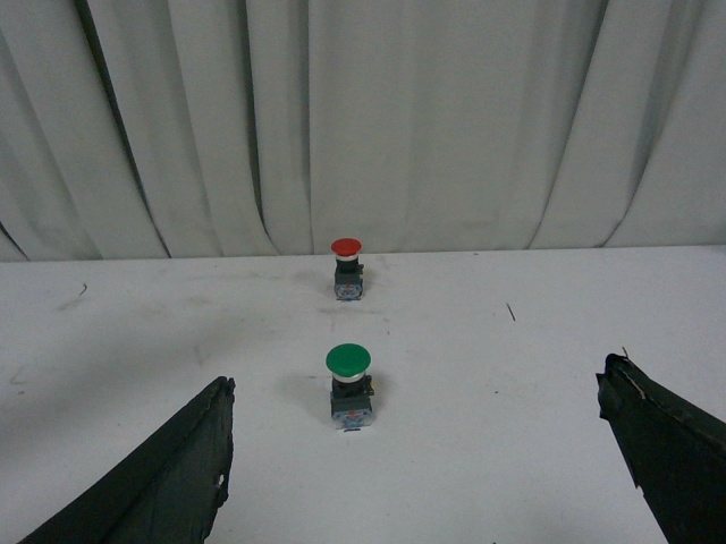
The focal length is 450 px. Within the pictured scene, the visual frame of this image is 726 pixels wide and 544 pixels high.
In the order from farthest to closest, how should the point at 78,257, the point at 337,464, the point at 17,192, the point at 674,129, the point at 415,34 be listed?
the point at 78,257 → the point at 17,192 → the point at 674,129 → the point at 415,34 → the point at 337,464

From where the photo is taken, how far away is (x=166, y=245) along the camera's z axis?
0.697 metres

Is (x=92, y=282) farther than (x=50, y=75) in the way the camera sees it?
Yes

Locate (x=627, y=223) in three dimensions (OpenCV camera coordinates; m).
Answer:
(0.389, -0.079, 0.660)

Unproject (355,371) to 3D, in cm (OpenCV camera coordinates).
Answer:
(-0.6, 7.7, 37.1)

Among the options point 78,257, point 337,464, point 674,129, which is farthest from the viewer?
point 78,257

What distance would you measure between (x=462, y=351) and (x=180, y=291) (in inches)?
15.32

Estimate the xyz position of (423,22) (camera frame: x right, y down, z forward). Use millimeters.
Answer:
(68, -288, 504)

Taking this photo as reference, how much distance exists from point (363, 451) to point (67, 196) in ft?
1.841

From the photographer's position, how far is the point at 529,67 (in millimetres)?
531

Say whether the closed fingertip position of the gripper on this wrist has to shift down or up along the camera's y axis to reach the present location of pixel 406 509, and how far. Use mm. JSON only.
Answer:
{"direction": "down", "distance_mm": 155}

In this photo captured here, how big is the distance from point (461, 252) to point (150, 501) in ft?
2.172

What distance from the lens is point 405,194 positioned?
63.2 cm

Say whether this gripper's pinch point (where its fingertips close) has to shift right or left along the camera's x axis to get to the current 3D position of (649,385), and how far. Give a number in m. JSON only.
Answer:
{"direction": "right", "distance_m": 0.048}

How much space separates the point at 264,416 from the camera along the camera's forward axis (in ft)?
1.404

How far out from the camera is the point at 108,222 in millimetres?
658

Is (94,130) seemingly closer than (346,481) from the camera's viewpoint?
No

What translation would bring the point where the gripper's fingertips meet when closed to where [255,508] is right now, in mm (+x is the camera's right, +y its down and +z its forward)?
(-91, 157, 248)

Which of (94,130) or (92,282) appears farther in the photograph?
(92,282)

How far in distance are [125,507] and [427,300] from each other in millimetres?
538

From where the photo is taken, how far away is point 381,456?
38.6 cm

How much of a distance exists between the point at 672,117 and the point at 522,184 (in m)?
0.190

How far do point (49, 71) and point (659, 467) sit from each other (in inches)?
26.68

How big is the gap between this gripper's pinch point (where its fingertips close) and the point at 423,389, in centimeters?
36.7

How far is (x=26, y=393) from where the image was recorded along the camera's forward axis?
463mm

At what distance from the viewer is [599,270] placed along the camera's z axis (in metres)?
0.642

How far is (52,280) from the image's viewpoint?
661 mm
